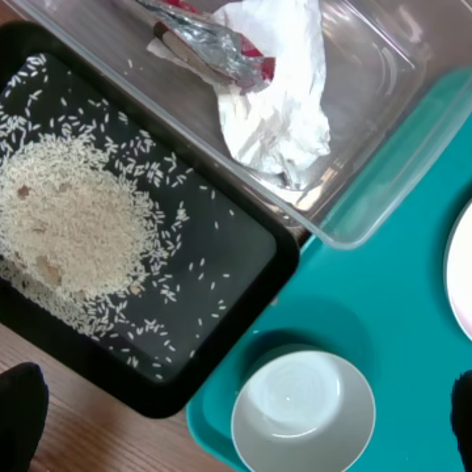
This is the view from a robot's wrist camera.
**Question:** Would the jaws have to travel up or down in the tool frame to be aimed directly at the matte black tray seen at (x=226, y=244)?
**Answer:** Down.

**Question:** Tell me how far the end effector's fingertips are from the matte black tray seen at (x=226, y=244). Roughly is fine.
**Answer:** 27 cm.

